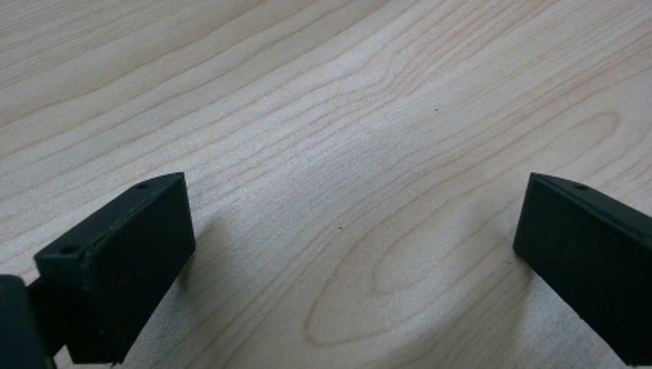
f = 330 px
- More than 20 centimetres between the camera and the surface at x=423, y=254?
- nope
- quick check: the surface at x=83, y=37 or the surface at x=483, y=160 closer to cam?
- the surface at x=483, y=160
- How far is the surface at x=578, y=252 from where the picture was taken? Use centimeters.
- approximately 7.8 centimetres
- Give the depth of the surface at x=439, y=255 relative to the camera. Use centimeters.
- approximately 12.6 centimetres
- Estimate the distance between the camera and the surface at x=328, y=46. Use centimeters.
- approximately 17.2 centimetres
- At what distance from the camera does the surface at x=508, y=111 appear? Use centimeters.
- approximately 15.5 centimetres
